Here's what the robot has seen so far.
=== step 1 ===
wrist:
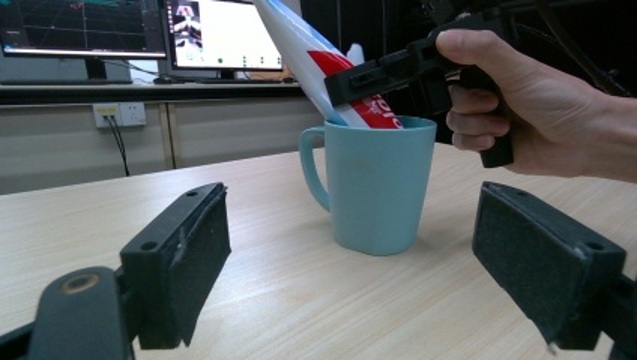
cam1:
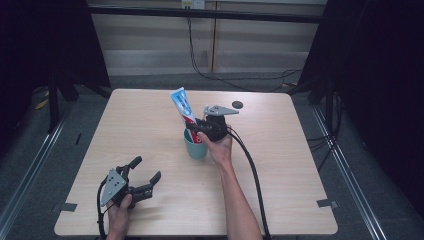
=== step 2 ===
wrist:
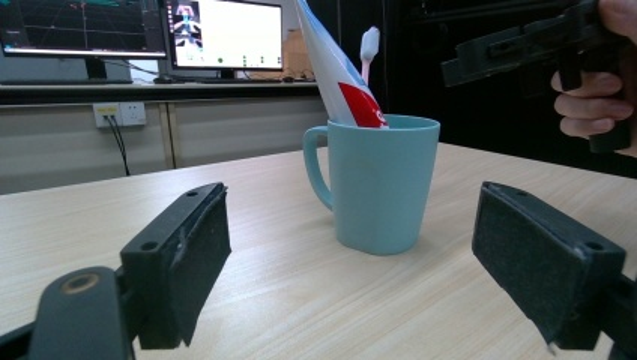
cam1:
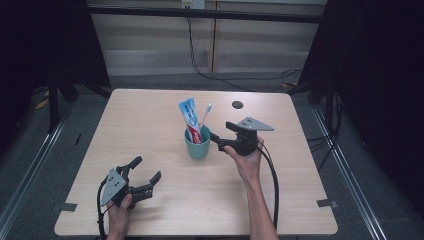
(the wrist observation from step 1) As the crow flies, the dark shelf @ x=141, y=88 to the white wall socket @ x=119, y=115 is 7.4 inches.
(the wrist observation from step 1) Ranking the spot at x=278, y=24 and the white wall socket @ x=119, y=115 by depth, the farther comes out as the white wall socket @ x=119, y=115.
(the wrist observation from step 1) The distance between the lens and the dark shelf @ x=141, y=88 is 43.4 inches.
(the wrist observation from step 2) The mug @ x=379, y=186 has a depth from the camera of 9.3 inches.
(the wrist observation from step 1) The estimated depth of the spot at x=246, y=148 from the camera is 63.5 inches.
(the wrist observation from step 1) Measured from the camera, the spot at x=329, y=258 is 9.9 inches away.
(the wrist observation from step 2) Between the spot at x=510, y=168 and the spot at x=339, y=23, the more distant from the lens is the spot at x=339, y=23.
